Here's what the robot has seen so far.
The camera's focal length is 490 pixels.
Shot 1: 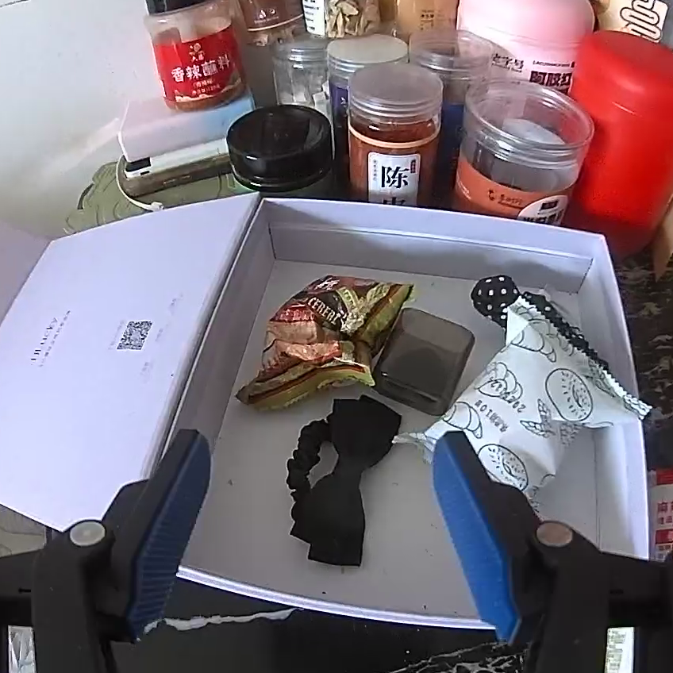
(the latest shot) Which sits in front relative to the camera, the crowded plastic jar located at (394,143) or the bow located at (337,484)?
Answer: bow
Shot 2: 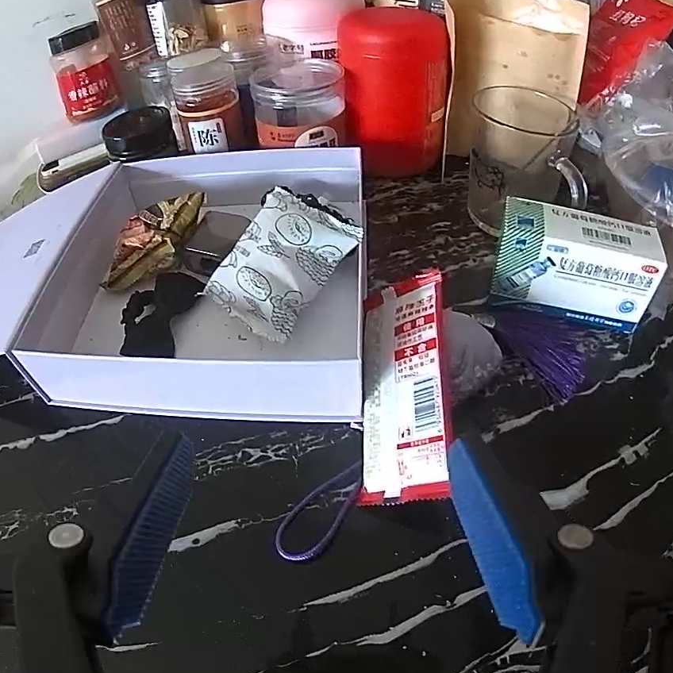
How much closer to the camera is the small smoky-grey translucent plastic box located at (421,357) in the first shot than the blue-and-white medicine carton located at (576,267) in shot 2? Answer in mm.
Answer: 43
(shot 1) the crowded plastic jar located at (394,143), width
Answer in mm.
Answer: 58
